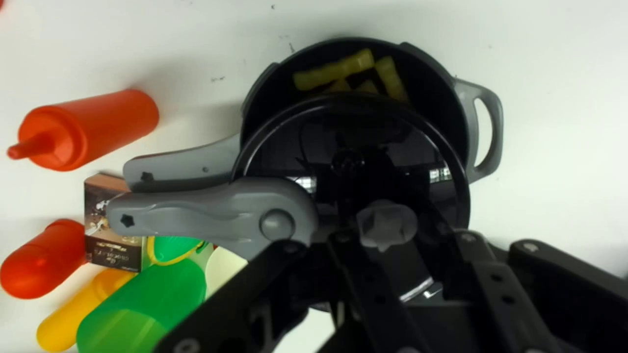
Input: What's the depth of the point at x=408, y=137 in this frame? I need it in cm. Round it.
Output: ~18 cm.
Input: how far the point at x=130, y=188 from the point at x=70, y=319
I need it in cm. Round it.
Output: ~17 cm.
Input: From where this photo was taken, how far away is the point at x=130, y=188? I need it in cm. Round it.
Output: ~21 cm.
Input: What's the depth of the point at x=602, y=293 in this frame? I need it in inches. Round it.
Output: ~4 in.
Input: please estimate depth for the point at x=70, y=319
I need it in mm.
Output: ~297 mm.
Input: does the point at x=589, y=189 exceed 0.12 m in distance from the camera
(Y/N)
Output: Y.
